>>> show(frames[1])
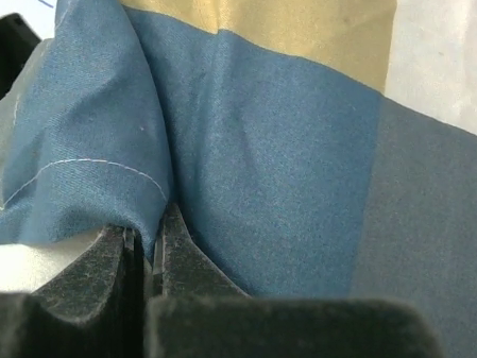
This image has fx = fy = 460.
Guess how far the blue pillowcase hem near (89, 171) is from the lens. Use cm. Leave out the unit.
12

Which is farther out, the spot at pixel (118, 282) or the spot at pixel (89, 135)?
spot at pixel (89, 135)

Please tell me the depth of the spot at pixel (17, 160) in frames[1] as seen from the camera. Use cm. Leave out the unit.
13

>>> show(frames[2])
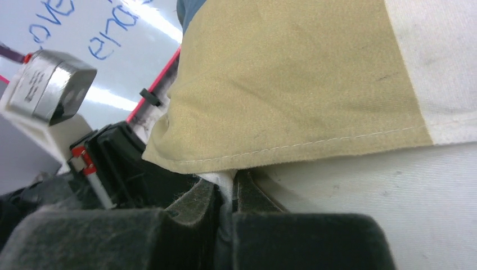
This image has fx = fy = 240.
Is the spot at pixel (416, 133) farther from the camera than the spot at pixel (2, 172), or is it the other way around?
spot at pixel (2, 172)

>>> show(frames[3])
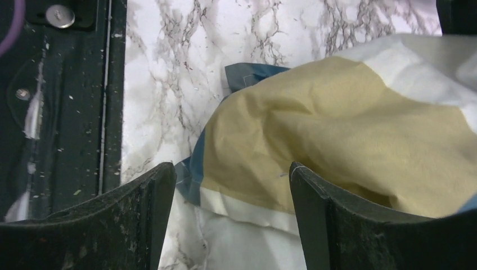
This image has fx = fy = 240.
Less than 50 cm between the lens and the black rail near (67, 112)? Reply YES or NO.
YES.

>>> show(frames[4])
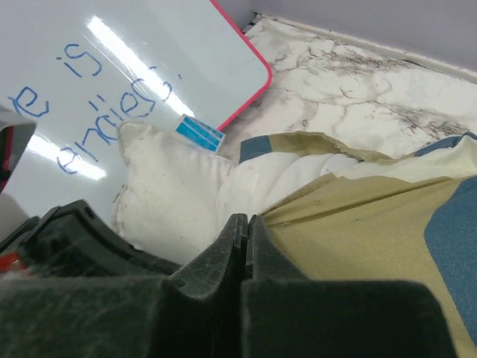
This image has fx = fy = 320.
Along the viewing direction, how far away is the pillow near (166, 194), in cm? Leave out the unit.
24

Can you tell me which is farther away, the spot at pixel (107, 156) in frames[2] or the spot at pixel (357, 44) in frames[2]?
spot at pixel (107, 156) in frames[2]

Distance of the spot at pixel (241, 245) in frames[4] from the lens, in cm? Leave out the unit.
11

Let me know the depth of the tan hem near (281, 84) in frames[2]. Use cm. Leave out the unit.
9

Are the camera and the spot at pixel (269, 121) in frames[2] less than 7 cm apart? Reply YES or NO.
NO.

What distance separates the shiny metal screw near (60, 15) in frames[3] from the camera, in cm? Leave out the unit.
29

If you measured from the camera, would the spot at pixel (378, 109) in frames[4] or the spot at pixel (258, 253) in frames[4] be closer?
spot at pixel (258, 253) in frames[4]

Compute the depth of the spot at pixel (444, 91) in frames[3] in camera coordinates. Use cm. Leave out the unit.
17

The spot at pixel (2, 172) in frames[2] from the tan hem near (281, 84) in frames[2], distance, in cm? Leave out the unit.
66

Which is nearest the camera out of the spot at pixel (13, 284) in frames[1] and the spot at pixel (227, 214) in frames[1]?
spot at pixel (13, 284) in frames[1]

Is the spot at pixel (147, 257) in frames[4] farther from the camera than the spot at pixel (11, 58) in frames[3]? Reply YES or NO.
NO.

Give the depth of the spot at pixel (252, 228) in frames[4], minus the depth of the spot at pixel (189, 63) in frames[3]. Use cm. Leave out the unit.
-20

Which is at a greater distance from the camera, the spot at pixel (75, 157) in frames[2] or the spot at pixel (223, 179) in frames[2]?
spot at pixel (75, 157) in frames[2]

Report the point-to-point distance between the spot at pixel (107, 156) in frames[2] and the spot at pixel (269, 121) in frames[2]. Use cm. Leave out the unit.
13

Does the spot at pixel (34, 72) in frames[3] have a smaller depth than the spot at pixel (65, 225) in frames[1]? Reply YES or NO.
NO.

